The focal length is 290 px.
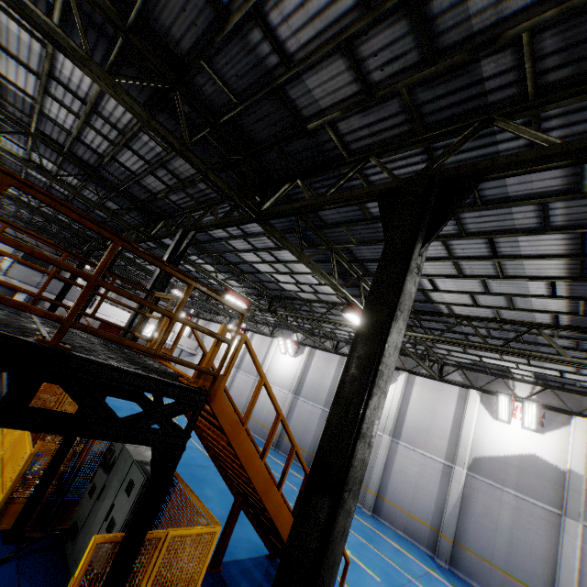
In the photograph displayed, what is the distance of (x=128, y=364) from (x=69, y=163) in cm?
1154

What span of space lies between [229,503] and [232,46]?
525 inches

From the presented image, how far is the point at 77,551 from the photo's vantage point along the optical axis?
5.73 metres

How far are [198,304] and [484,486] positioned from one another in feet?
96.2

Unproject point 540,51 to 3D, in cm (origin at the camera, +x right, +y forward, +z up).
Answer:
(285, 338, 278)

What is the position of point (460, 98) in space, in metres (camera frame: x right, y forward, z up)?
(2.36, 4.13, 2.74)

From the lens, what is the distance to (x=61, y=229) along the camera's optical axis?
78.6ft

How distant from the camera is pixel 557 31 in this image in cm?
318

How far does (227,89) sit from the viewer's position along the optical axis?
5.40m

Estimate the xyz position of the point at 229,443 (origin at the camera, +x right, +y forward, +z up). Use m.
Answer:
(-1.06, 4.86, -2.48)

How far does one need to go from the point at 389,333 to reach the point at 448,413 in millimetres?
15752

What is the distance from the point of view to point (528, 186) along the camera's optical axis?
196 inches

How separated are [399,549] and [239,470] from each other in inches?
467

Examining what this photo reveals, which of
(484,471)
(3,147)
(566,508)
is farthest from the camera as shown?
(484,471)

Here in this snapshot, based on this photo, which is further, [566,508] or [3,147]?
[566,508]

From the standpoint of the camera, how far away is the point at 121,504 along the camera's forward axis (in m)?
5.54

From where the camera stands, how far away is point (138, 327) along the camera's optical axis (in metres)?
6.87

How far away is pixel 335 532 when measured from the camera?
2.86 m

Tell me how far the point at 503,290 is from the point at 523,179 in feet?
13.7

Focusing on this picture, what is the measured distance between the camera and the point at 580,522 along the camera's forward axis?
1141 centimetres

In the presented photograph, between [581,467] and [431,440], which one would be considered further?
[431,440]

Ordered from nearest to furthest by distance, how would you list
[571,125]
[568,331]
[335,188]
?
[571,125] → [335,188] → [568,331]

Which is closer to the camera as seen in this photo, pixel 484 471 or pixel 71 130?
pixel 71 130
